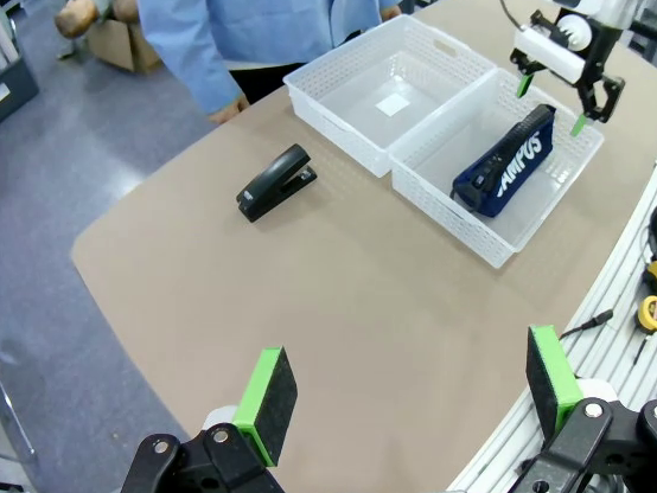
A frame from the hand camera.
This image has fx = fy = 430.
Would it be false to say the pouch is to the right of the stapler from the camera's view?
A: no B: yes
A
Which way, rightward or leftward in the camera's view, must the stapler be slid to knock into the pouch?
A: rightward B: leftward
A
